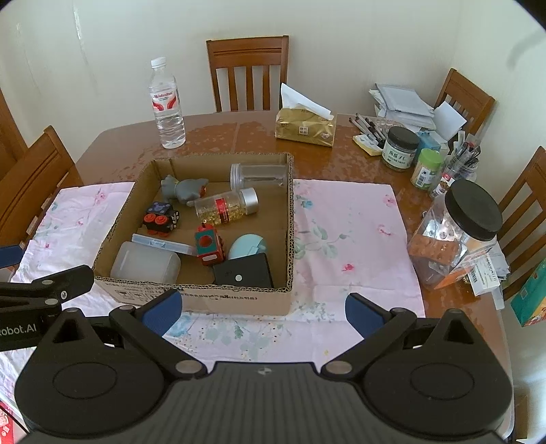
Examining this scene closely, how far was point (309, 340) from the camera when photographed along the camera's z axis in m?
0.29

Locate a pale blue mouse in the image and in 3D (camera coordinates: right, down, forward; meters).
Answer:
[247, 246], at (-0.022, 0.015, 0.331)

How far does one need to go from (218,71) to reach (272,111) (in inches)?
25.81

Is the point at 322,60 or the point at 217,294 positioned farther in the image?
the point at 322,60

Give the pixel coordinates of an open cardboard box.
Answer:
(290, 218)

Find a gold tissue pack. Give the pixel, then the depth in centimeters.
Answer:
(305,128), 51.4 centimeters

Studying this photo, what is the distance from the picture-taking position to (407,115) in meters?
0.91

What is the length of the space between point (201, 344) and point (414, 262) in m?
0.33

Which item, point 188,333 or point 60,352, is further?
point 188,333

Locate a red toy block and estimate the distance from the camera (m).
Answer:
(208, 244), 0.315 m

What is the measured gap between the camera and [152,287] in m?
0.26

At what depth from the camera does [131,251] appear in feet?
1.02

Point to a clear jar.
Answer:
(258,176)

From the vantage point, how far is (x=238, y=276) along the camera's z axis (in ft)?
0.99

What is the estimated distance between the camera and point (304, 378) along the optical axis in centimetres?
5.2

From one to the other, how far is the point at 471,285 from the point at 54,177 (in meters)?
0.99

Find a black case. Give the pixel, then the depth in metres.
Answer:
(244,271), 0.306 metres

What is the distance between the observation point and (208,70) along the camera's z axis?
1.08 m

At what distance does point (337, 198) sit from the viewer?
1.424ft

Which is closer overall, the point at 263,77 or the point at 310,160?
the point at 310,160

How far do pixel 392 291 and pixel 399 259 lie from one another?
0.190 ft

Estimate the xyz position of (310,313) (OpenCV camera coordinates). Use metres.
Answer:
(0.059, 0.101, 0.312)

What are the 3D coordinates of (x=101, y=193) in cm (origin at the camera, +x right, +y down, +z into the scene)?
(-35.5, -9.0, 46.7)
